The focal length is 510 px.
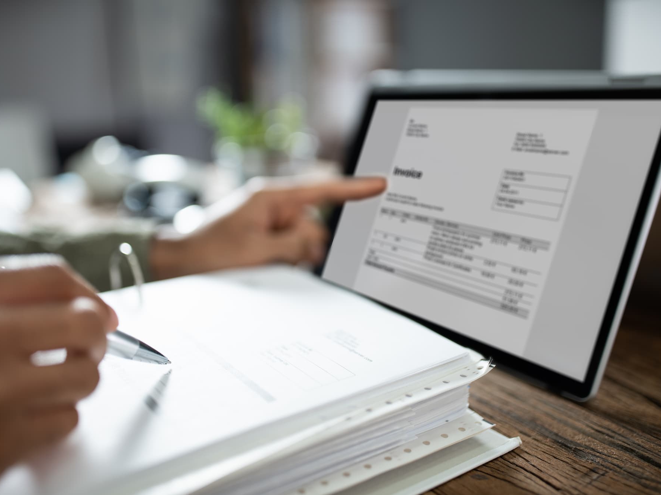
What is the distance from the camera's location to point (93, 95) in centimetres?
405

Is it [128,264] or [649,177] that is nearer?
[649,177]

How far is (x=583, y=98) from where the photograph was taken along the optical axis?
1.43ft

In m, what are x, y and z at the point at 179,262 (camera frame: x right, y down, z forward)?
(-0.23, 0.02, 0.77)

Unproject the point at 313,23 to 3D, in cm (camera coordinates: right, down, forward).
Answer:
(-15, -198, 450)

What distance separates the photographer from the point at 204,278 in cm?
59

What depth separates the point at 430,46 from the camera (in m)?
4.46

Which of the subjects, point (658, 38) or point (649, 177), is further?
point (658, 38)

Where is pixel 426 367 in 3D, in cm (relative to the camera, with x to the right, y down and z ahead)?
(7, 8, 35)

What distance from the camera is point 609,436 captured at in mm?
371

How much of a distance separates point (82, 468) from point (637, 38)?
10.7 ft

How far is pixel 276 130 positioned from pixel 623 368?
3.84 feet

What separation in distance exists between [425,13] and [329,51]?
0.90 metres

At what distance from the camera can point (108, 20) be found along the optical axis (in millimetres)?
4049

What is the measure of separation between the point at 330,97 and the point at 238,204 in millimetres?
4193

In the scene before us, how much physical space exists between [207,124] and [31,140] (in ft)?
5.60

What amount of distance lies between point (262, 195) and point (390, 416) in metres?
0.47

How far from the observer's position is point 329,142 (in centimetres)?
345

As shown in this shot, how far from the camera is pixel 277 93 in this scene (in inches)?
187

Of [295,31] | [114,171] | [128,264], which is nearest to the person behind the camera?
[128,264]

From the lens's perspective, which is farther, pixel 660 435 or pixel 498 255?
pixel 498 255

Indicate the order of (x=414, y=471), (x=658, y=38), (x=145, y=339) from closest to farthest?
(x=414, y=471) → (x=145, y=339) → (x=658, y=38)

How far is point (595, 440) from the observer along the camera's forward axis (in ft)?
1.20
